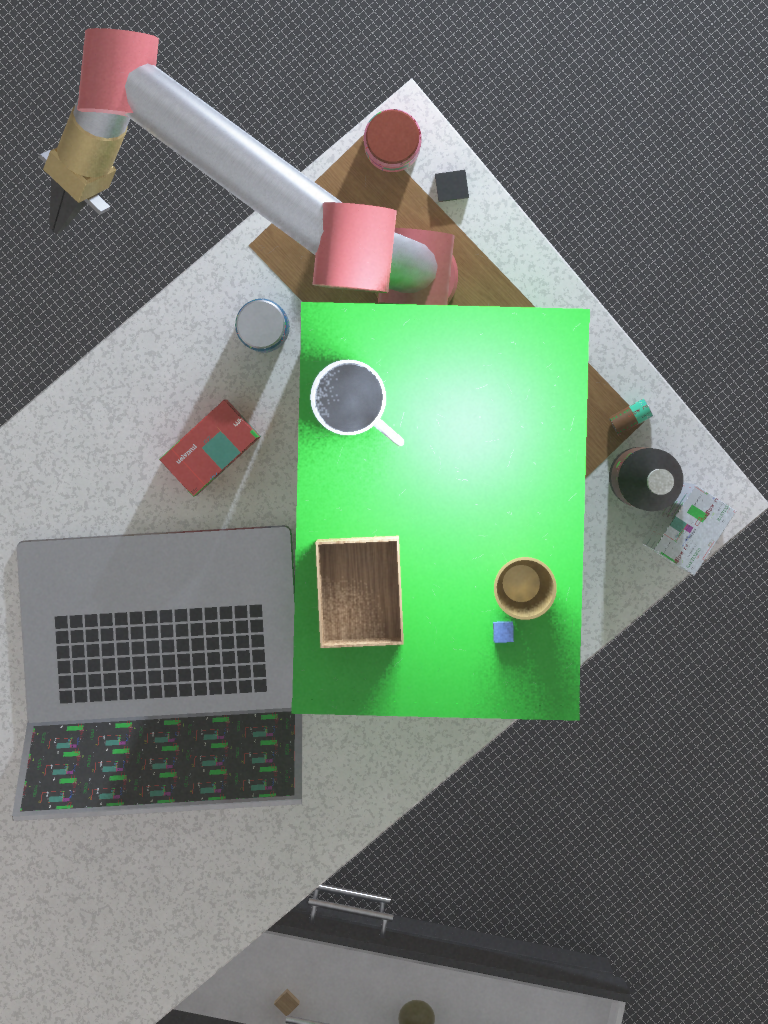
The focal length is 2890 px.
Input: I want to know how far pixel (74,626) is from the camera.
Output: about 3.66 m
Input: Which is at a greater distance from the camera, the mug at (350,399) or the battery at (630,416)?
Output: the battery
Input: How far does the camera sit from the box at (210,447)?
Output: about 3.60 m
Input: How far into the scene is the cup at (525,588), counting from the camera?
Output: about 3.13 m
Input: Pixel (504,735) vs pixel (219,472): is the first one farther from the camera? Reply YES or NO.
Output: YES
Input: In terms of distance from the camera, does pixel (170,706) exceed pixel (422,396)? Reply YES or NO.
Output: YES
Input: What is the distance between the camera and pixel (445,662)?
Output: about 3.13 m
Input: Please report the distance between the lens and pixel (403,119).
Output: about 3.56 m
